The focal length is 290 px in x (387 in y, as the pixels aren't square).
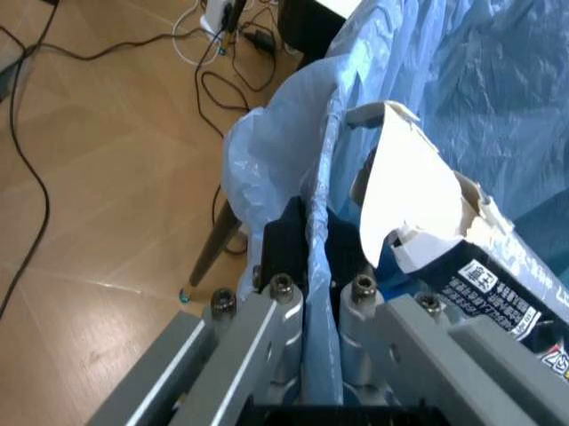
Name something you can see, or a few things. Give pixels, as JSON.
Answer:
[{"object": "torn white-and-dark carton", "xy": [436, 232]}]

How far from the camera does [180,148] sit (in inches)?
38.53

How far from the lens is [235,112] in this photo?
112.5 cm

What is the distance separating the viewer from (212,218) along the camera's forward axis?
3.115 ft

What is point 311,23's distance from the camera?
0.742 ft

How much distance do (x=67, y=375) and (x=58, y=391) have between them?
0.028 meters

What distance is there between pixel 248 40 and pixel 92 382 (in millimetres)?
1111

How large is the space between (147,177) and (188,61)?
41.4 centimetres

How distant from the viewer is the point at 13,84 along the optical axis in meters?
0.818

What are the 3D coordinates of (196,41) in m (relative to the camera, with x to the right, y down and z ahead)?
(-0.351, -0.529, 1.148)

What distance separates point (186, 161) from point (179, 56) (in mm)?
345

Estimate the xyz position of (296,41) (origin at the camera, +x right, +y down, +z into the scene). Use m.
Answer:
(0.011, -0.115, 0.250)

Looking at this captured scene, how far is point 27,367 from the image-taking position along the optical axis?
651mm

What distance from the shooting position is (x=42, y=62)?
87.0 cm

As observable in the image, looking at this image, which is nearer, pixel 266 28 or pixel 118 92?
pixel 118 92

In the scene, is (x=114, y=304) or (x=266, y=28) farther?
(x=266, y=28)

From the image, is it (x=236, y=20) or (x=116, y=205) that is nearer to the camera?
(x=116, y=205)

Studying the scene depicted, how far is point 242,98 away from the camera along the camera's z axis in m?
1.160
